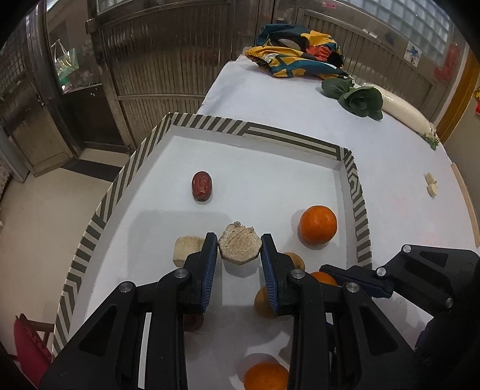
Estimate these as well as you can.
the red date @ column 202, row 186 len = 3 cm
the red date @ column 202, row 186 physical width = 2 cm
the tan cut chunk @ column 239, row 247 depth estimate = 11 cm
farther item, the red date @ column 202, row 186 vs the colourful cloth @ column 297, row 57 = The colourful cloth
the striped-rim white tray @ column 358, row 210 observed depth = 15 cm
